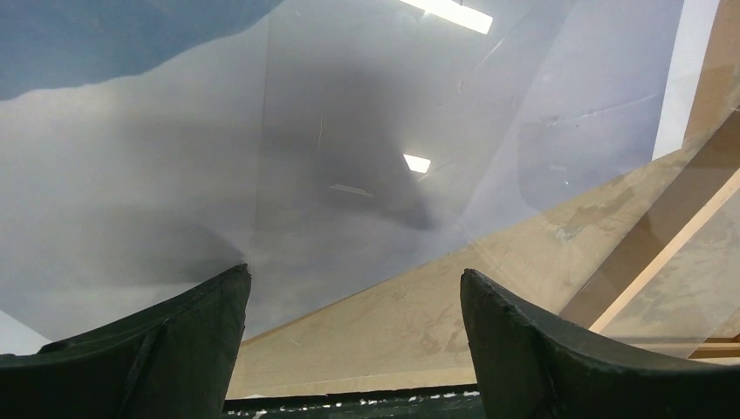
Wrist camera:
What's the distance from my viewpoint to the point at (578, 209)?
About 19.7 cm.

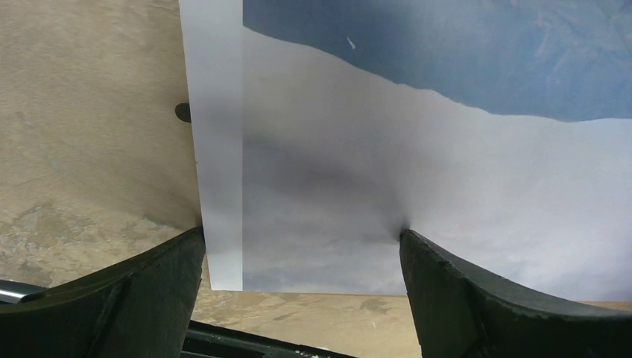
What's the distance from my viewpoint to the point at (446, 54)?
About 9.6 cm.

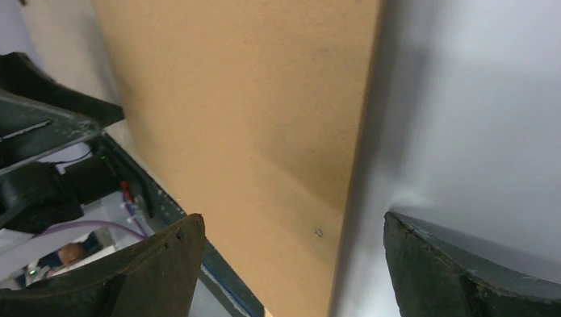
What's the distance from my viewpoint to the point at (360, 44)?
About 11.8 cm.

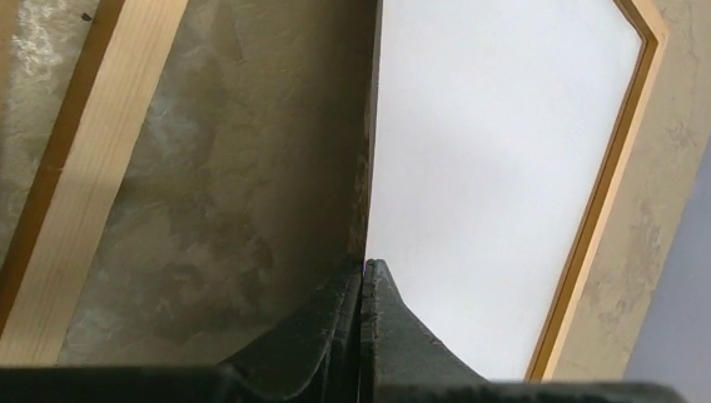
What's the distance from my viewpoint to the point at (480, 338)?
About 32.2 cm.

